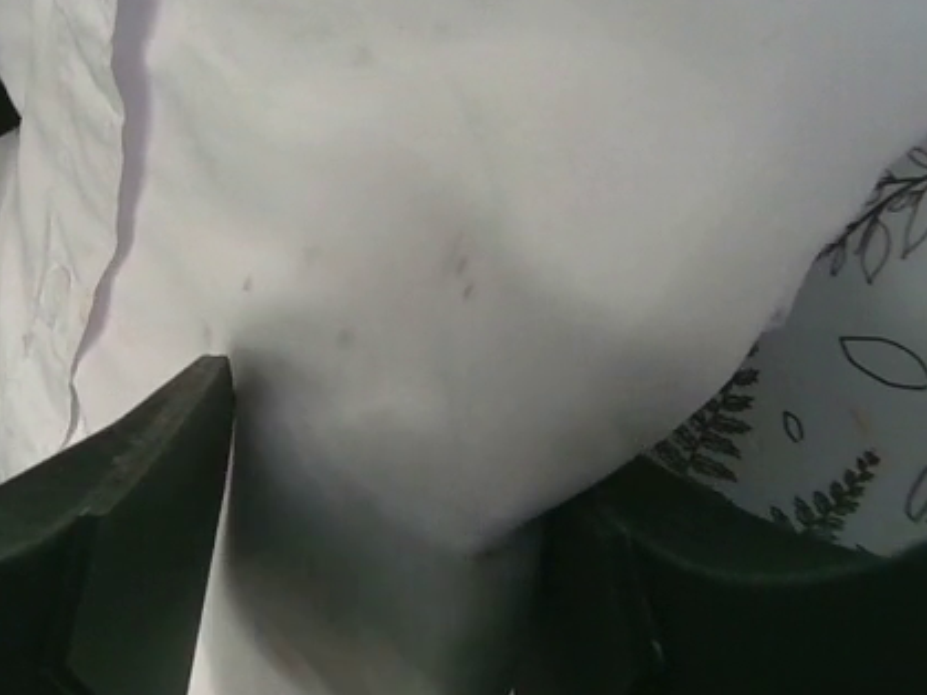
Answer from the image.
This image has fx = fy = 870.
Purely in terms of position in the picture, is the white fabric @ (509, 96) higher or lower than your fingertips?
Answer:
higher
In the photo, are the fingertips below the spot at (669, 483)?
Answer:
no
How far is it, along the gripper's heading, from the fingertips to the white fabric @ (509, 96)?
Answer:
about 0.7 cm
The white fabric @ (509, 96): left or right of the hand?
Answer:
right
